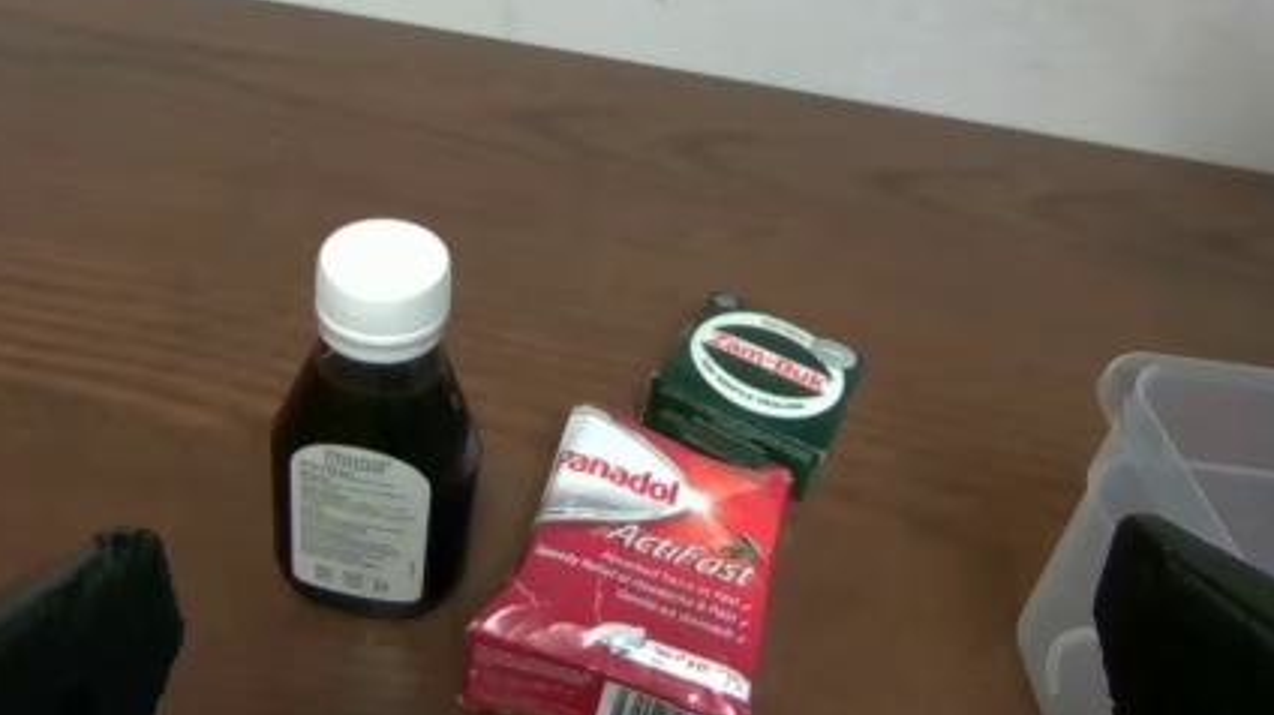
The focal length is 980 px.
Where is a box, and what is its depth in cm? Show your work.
Position in the image: (749, 389)
Edges: (674, 352), (837, 429)
Apparent span = √((837 - 674)² + (429 - 352)²) = 180 px
Actual span ≈ 6.0 cm
Depth = focal length · actual span / apparent span = 980 · 6.0 / 180 = 32.7 cm
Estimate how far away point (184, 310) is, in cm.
35.7
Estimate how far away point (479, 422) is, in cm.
33.7
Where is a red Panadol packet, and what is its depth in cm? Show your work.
Position in the image: (617, 632)
Edges: (528, 555), (762, 620)
Apparent span = √((762 - 528)² + (620 - 555)²) = 243 px
Actual span ≈ 6.1 cm
Depth = focal length · actual span / apparent span = 980 · 6.1 / 243 = 24.6 cm
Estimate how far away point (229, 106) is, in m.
0.487
